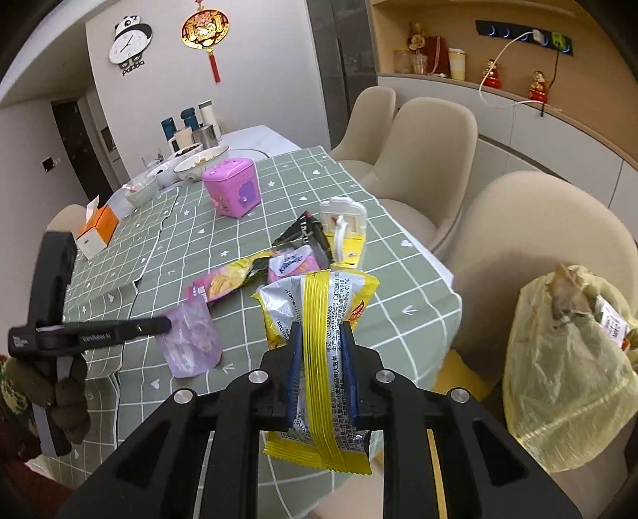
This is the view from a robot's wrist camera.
Question: distance from camera to the spot at (207, 212)? Measure in cm. Roughly is fine. Reply in plain English.
Answer: The spot at (207, 212) is at a depth of 47 centimetres.

Question: Taking depth into account, what's the distance between the spot at (207, 84) and the point at (398, 288)? Measure in cm. Roughly is fine. Reply in plain English.
Answer: The spot at (207, 84) and the point at (398, 288) sit about 204 centimetres from each other.

Question: Assess if the spot at (163, 390) is at a larger distance from the camera than the spot at (325, 406). (yes/no)
Answer: yes

Question: I'd like to know how much farther the point at (398, 288) is than the yellow snack wrapper at (319, 319) from where the camera is. Measure in cm. Roughly is fine. Reply in plain English.
Answer: In this image, the point at (398, 288) is behind the yellow snack wrapper at (319, 319) by roughly 15 centimetres.

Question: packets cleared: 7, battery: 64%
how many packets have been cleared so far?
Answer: 7 packets have been cleared so far.

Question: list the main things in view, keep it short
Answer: snack packets, tablecloth-covered table, beige chairs, tissue box, bowls, plastic bag of trash

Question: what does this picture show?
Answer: A black gripper holds a snack packet over a dining table with a green checked cloth, with beige chairs around it and a panda decoration on the wall.

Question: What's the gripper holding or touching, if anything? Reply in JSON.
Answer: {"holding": "yellow and silver snack packet"}

